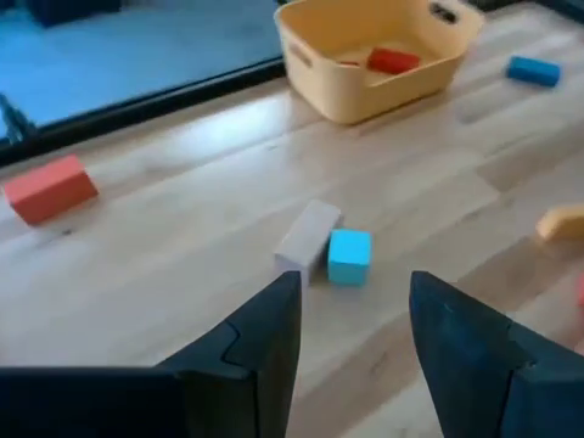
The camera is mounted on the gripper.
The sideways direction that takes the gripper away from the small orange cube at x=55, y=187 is right.
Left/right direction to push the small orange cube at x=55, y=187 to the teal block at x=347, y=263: right.
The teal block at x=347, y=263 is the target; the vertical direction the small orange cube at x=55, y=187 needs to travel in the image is down.
